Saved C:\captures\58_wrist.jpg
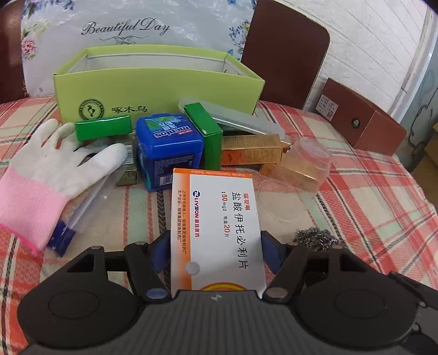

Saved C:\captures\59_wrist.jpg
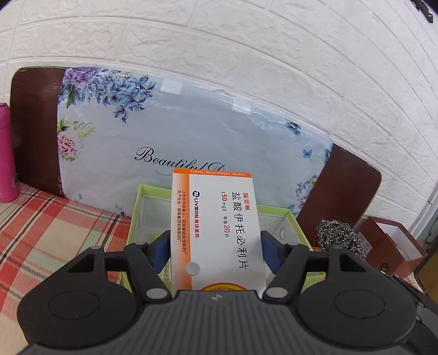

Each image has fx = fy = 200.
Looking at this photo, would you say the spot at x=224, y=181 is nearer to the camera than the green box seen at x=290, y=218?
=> yes
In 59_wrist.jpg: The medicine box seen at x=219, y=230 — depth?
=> Looks like 132 millimeters.
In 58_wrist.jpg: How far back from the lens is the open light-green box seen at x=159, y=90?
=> The depth is 225 millimeters.
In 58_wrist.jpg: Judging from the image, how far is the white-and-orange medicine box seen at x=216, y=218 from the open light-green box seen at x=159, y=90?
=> About 180 millimeters.
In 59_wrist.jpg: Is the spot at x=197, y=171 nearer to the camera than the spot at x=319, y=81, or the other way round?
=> Looks like the spot at x=197, y=171.
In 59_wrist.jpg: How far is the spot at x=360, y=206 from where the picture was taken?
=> 411 millimeters.
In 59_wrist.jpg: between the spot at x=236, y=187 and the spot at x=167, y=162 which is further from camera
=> The spot at x=167, y=162 sits farther back.
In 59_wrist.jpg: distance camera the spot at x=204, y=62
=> The spot at x=204, y=62 sits about 265 millimeters away.
